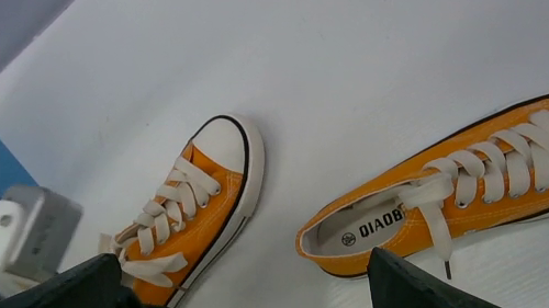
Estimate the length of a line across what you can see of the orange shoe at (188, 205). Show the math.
Physical size ~ 7.9 cm
Opposite edges: (165, 184), (229, 241)
Size in the image = sqrt((229 - 165)**2 + (241 - 184)**2) = 86 px
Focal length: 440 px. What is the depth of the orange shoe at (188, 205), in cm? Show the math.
Depth = focal length * physical size / size in the image = 440 * 7.9 / 86 = 40.4 cm
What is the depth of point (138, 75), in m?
0.503
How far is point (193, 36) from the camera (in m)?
0.479
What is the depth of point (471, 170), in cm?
28.0
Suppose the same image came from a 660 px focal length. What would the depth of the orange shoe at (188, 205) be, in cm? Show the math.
Depth = focal length * physical size / size in the image = 660 * 7.9 / 86 = 60.6 cm
